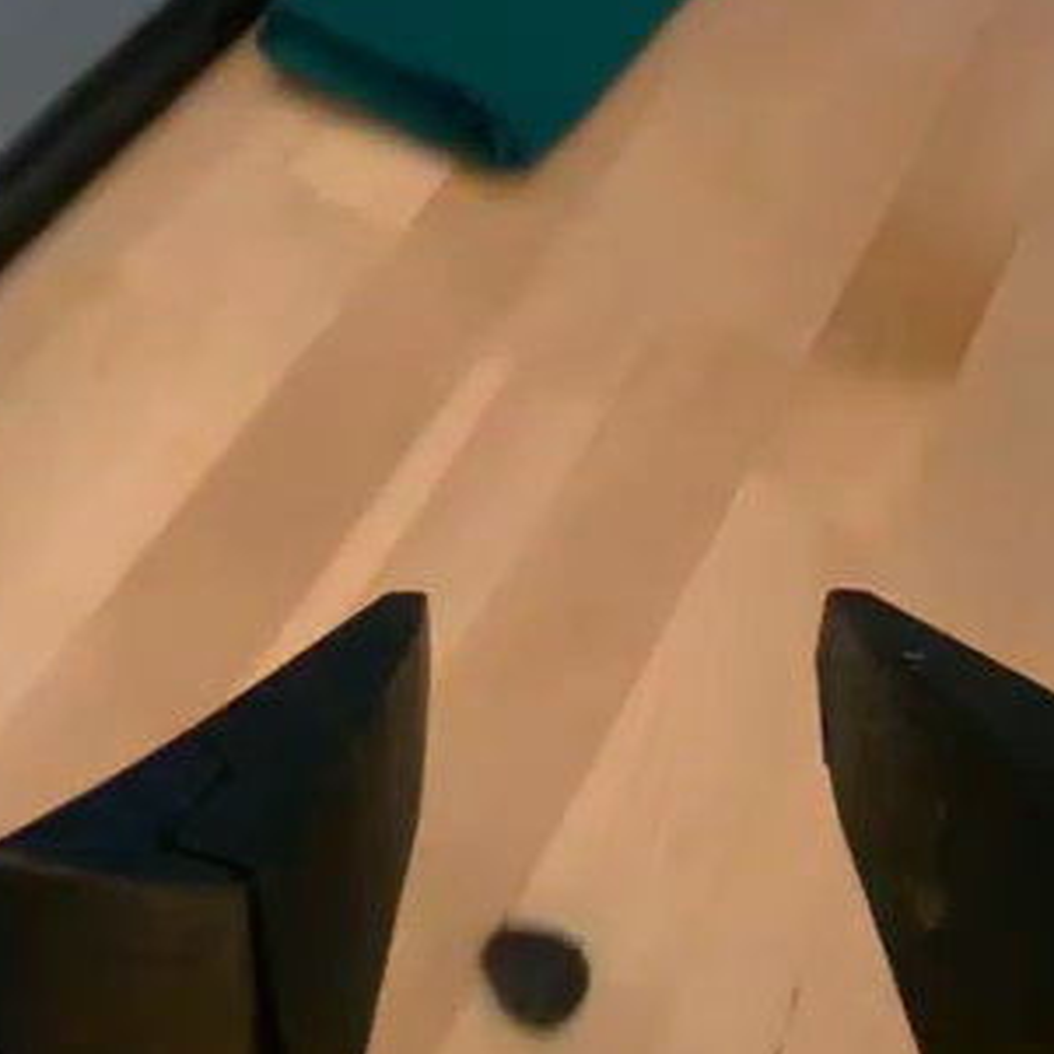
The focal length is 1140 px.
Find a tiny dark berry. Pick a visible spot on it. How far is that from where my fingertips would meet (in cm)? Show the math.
Where the fingertips would meet: pixel (622, 651), depth ≈ 11.0 cm
Tiny dark berry: pixel (534, 971), depth ≈ 28.5 cm
Ahead = object depth - fingertip depth = 28.5 - 11.0 = 17.5 cm
Right of the fingertips ≈ -0.6 cm
Down from the fingertips ≈ 11.2 cm
Total distance = √(ahead² + right² + down²) = √(17.5² + (-0.6)² + 11.2²) = 20.8 cm
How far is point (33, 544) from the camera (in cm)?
32.4
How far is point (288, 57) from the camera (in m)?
0.41
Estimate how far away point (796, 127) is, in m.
0.43
